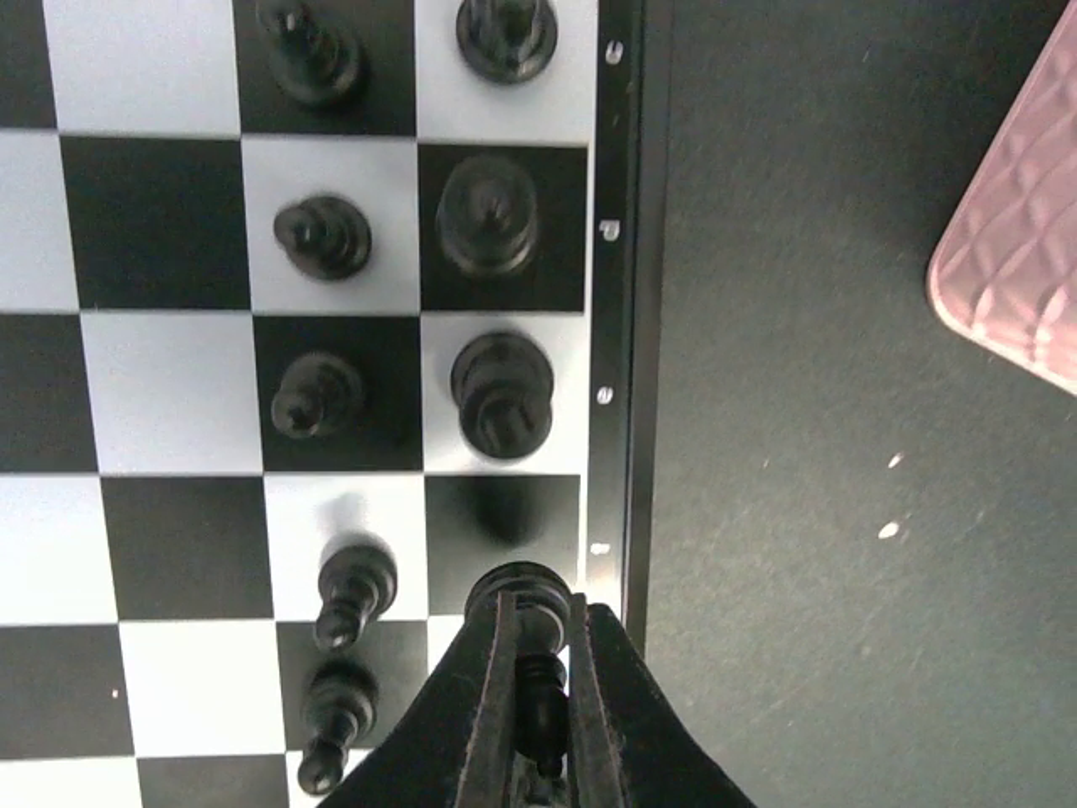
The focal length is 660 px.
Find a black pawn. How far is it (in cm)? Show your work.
Location: (357, 579)
Edge pixels: (320, 595), (393, 600)
Span in pixels = sqrt((393 - 320)^2 + (600 - 595)^2) = 73 px
Actual span ≈ 1.4 cm
Distance = focal length * actual span / span in pixels = 660 * 1.4 / 73 = 12.7 cm
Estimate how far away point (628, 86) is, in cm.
12.1
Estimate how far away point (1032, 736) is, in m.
0.17
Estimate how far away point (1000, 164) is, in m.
0.14
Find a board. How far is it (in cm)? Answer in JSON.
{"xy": [170, 529], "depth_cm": 13.1}
